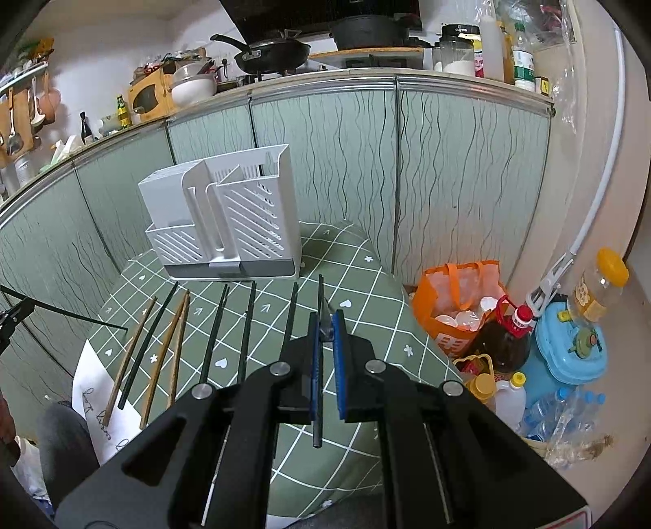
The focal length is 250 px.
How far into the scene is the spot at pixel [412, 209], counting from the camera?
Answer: From the viewpoint of this photo, the spot at pixel [412, 209] is 687 millimeters away.
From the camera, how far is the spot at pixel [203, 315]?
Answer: The picture puts the spot at pixel [203, 315] at a depth of 329 millimeters.
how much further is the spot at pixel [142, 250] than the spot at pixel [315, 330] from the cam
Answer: Relative to the camera, the spot at pixel [142, 250] is deeper than the spot at pixel [315, 330] by 715 millimeters.
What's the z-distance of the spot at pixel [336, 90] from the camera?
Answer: The range from the camera to the spot at pixel [336, 90] is 563 millimeters.
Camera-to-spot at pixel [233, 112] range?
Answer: The depth at the spot at pixel [233, 112] is 687 millimeters.
